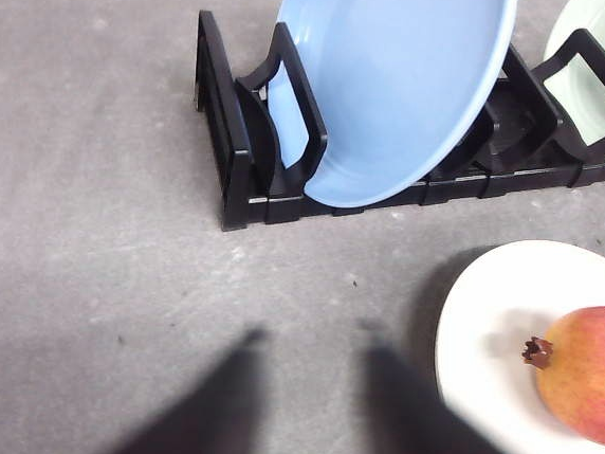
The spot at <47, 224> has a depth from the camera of 29.7 cm.
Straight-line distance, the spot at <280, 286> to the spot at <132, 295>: 8.9 cm.
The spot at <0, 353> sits 25.4 cm from the camera.
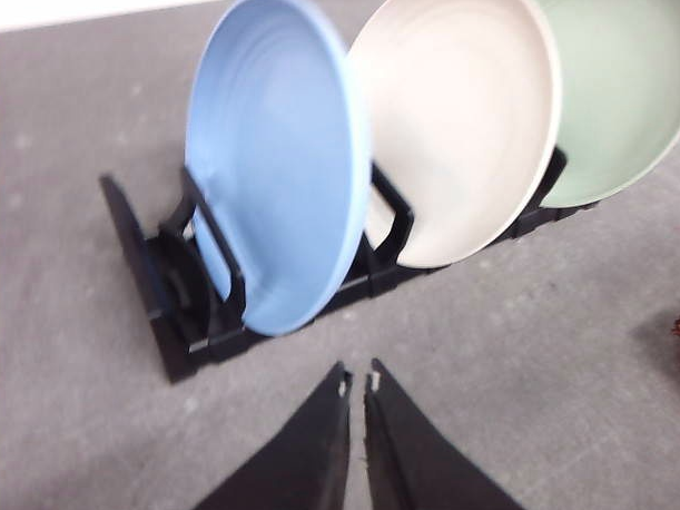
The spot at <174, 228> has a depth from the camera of 38.1 cm.
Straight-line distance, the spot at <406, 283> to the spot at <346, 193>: 16.2 cm.
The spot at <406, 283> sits 40.5 cm from the camera.
